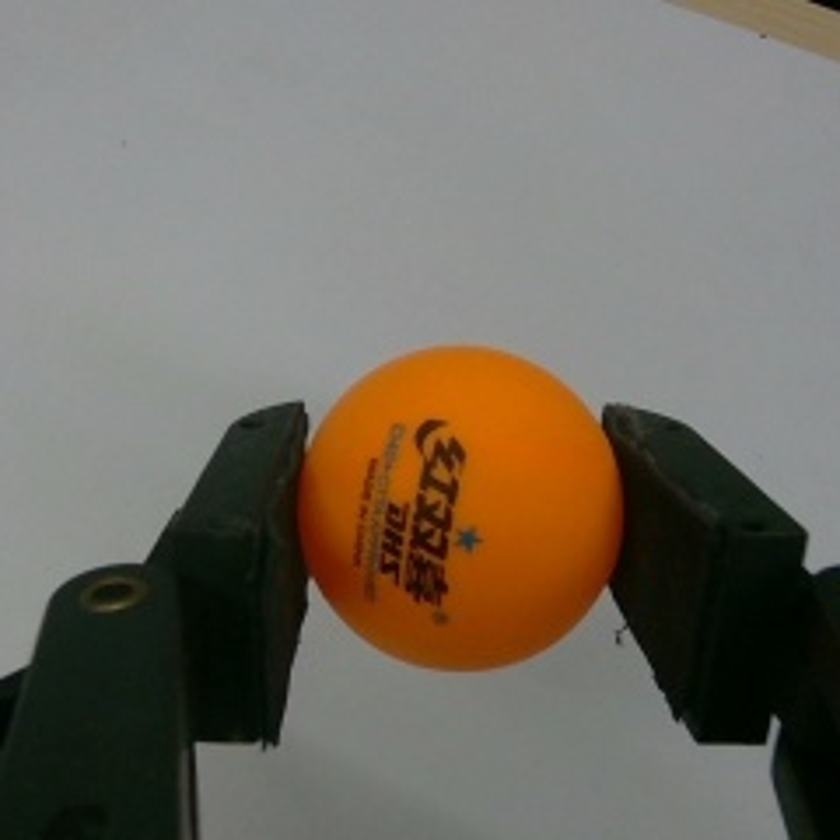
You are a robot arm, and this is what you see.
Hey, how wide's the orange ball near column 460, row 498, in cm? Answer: 3.2 cm.
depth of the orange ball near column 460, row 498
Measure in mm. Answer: 70 mm.
